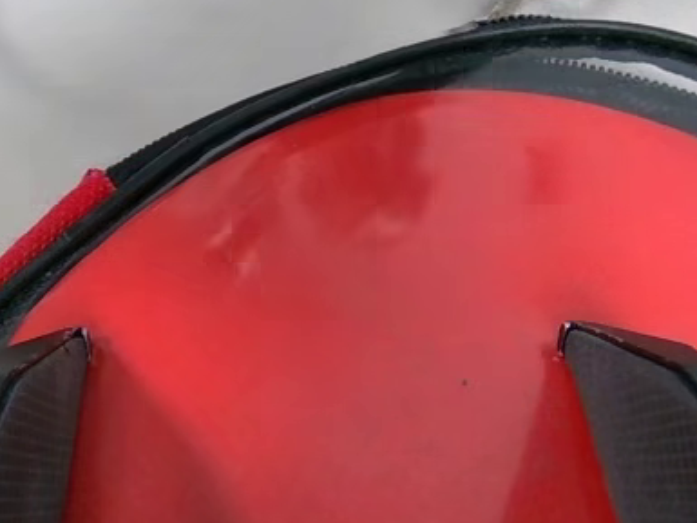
Operator: What depth would a depth sensor at the camera report for point (618, 306)? Use centimeters. Answer in a sentence.
Robot: The distance from the camera to point (618, 306) is 11.3 cm.
Operator: At what distance from the camera does point (270, 409) appear? Use centimeters. Answer in a sentence.
Robot: Point (270, 409) lies at roughly 9.9 cm from the camera.
Operator: Is point (250, 6) farther from the camera than point (71, 330)? Write 1 for yes and 0 for no.
Robot: 1
Operator: Is the separation between point (451, 156) and the camera under 5 cm? Write 1 for yes and 0 for no.
Robot: 0
Operator: Which is nearest the camera out of point (591, 509) and point (93, 11)? Answer in a sentence.
Robot: Of point (591, 509) and point (93, 11), the lower depth value goes to point (591, 509).
Operator: how far between point (618, 306) and point (270, 409)
Use centimeters. Answer in a sentence.
Robot: Measured in 3D, the distance from point (618, 306) to point (270, 409) is 5.5 cm.
